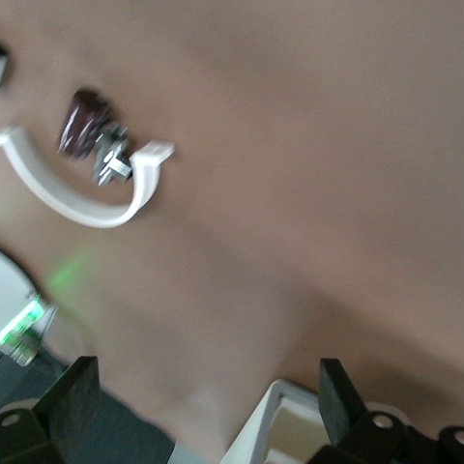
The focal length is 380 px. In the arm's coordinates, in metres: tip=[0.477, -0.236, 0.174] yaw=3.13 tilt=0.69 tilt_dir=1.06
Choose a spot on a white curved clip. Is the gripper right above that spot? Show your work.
White curved clip: at (72, 205)
Where the gripper would land: (301, 179)
Offset right in the image ≈ -0.235 m
Offset up in the image ≈ -0.070 m
Image right, in the arm's axes = (cos(yaw), sin(yaw)) = (cos(3.13), sin(3.13)) = (-1.000, 0.012)
Image up, in the arm's axes = (-sin(yaw), cos(yaw)) = (-0.012, -1.000)
Move = offset right * image right + offset up * image up = -0.235 * (-1.000, 0.012) + (-0.070) * (-0.012, -1.000) = (0.236, 0.067) m
Goal = tip + move = (0.477, -0.236) + (0.236, 0.067) = (0.713, -0.169) m
Distance to move = sqrt(0.236^2 + 0.067^2) = 0.245 m
Lined up (within 0.02 m)? 0.245 >= 0.02, so no
